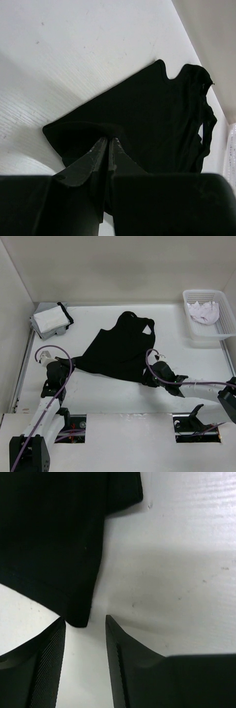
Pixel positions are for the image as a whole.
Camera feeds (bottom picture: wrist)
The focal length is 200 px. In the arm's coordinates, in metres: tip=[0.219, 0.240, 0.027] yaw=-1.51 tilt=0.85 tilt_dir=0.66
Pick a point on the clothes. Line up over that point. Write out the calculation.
Clothes: at (29, 530)
Where the gripper would land: (92, 616)
Gap right in the picture ≈ -0.053 m
Gap up in the picture ≈ 0.067 m
Picture right, in the arm's axes = (cos(yaw), sin(yaw)) = (cos(-1.51), sin(-1.51)) = (0.061, -0.998)
Picture up, in the arm's axes = (-sin(yaw), cos(yaw)) = (0.998, 0.061)
Move = gap right * picture right + gap up * picture up = -0.053 * (0.061, -0.998) + 0.067 * (0.998, 0.061) = (0.064, 0.057) m
New position = tip + move = (0.219, 0.240) + (0.064, 0.057) = (0.283, 0.297) m
Distance to move = sqrt(0.064^2 + 0.057^2) = 0.086 m
Lined up already (within 0.02 m)? 0.086 >= 0.02, so no
